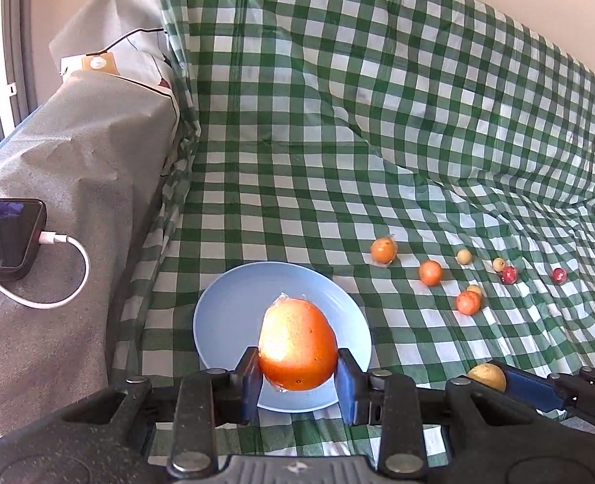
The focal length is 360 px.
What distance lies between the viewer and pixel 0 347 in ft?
0.549

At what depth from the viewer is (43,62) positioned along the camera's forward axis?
2.274ft

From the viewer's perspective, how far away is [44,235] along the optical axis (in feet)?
0.715

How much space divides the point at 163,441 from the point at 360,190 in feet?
1.712

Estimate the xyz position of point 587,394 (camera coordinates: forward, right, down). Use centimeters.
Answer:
(13.2, 15.5, 7.7)

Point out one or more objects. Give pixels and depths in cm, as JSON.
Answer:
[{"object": "backrest", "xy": [408, 66], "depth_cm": 64.0}, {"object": "grey covered armrest", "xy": [68, 197], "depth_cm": 27.4}, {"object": "light blue plate", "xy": [223, 314], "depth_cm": 38.4}]

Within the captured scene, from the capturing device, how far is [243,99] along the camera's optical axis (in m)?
0.629

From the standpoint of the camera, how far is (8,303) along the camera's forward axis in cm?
18.6

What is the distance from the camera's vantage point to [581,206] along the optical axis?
0.846 m

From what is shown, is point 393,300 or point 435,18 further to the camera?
point 435,18

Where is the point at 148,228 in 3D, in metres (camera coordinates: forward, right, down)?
(0.431, -0.189, -0.019)

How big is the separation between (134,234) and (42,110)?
20.8cm

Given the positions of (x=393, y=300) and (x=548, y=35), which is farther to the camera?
(x=548, y=35)

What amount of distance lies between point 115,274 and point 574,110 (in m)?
1.062

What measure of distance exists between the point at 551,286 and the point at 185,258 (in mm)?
661

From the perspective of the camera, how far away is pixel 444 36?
0.617 metres

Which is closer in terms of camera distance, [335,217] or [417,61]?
[335,217]

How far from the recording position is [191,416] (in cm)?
7.3
